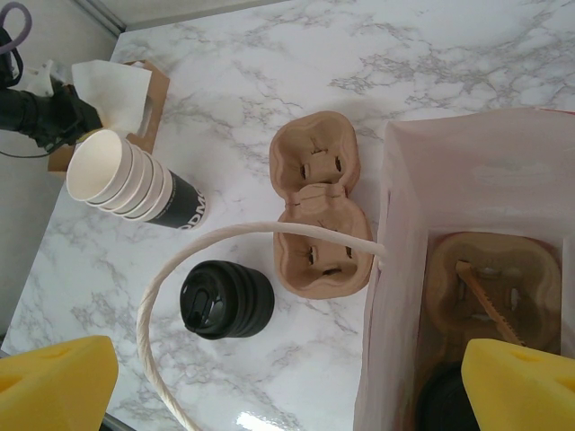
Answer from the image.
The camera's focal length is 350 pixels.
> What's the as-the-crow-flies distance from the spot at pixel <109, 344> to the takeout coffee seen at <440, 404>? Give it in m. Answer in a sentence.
As the crow flies, the spot at pixel <109, 344> to the takeout coffee seen at <440, 404> is 0.220 m.
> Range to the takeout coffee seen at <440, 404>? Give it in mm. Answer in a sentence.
The camera sees the takeout coffee seen at <440, 404> at a depth of 230 mm.
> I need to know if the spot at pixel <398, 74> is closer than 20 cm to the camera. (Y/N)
N
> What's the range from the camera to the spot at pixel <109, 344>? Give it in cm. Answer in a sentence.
Along the camera's viewing axis, the spot at pixel <109, 344> is 9.2 cm out.
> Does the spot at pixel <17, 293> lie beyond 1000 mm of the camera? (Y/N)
N
